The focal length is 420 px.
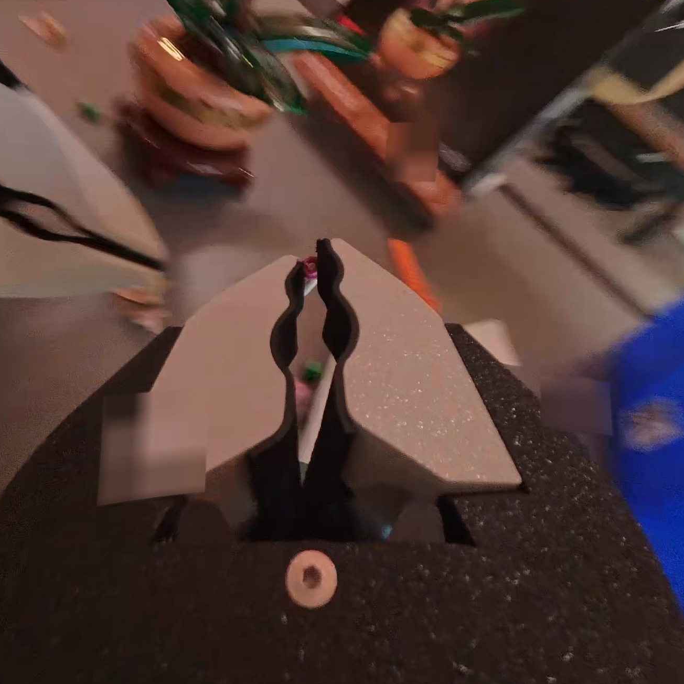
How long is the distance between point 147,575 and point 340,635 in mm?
23

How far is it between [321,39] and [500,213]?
1.074ft

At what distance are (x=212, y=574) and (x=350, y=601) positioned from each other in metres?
0.02

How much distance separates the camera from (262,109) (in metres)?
0.22

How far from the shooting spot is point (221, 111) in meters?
0.21

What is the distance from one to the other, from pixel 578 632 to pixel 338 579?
0.085ft

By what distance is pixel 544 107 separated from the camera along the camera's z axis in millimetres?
300

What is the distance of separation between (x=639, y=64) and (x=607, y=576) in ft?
1.47

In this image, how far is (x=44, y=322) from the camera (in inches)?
6.87

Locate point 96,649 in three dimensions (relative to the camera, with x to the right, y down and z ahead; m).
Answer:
(-0.026, 0.031, 0.047)

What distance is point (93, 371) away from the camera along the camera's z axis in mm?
176

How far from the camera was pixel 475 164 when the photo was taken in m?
0.32

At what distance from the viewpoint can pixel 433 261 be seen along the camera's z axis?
359 mm

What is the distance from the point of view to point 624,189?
1.88 meters

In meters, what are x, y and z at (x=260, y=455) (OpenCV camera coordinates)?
(-0.014, 0.017, 0.070)

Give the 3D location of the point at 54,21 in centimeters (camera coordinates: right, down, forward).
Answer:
(-19.8, -22.2, 25.0)

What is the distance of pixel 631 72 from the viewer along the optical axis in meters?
0.35
